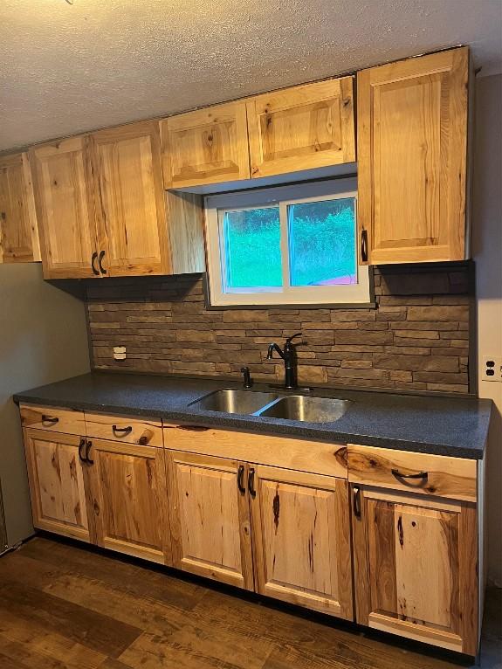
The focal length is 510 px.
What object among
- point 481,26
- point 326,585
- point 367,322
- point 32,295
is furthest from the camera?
point 32,295

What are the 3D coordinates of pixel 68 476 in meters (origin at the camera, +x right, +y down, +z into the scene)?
(-0.96, 0.75, 2.68)

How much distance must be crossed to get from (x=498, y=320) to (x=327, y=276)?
825 mm

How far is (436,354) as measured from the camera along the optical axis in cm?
228

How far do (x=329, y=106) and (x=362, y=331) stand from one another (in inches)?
39.6

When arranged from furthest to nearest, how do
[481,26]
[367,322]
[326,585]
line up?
1. [367,322]
2. [326,585]
3. [481,26]

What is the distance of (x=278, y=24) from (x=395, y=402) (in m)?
1.53

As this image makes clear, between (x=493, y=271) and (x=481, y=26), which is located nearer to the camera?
(x=481, y=26)

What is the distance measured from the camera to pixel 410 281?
2.29 m

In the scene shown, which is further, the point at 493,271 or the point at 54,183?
the point at 54,183

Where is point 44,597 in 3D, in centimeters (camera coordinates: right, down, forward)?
(-97, 123, 239)

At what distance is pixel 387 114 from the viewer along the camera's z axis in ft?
6.41

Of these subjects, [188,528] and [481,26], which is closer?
[481,26]

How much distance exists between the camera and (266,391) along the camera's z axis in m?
2.56

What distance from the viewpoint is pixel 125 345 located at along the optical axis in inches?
125

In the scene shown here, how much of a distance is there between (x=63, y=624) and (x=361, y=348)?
1.81m

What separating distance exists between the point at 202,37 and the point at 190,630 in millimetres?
2246

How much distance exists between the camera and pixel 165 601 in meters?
2.31

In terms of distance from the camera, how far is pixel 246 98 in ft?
7.25

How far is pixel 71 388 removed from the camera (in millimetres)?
2858

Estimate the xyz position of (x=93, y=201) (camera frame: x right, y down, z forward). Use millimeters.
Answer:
(-828, -701, 2688)

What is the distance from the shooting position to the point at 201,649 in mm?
2020

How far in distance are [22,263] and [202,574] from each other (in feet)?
6.34
